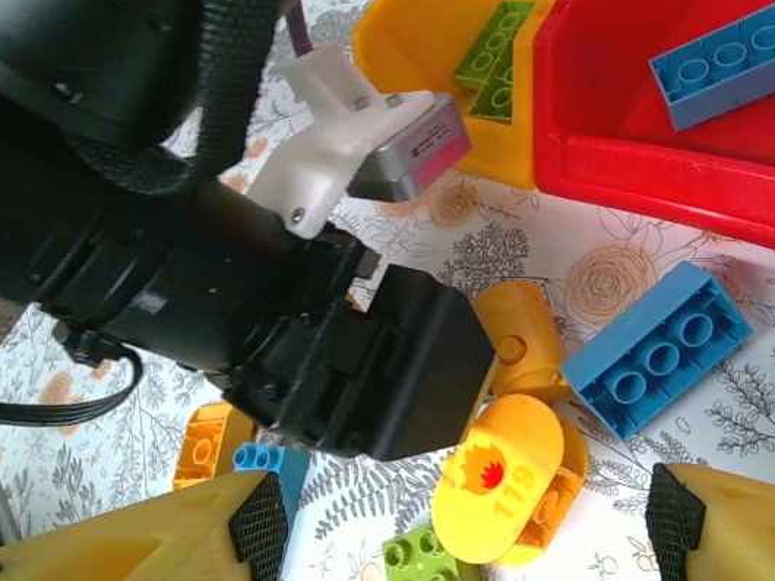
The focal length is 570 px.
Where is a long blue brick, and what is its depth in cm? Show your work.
Pixel: (683, 327)
Edges: (590, 407), (724, 291)
Span in pixels = √((724 - 590)² + (407 - 291)²) = 177 px
Real span ≈ 6.3 cm
Depth = focal length × real span / span in pixels = 570 × 6.3 / 177 = 20.3 cm
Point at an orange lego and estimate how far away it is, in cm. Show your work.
Pixel: (508, 488)
Edges: (456, 557), (559, 419)
Span in pixels = √((559 - 456)² + (557 - 419)²) = 172 px
Real span ≈ 6.1 cm
Depth = focal length × real span / span in pixels = 570 × 6.1 / 172 = 20.2 cm
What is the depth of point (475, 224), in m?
0.310
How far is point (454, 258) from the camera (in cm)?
30.6
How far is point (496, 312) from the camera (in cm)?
24.1
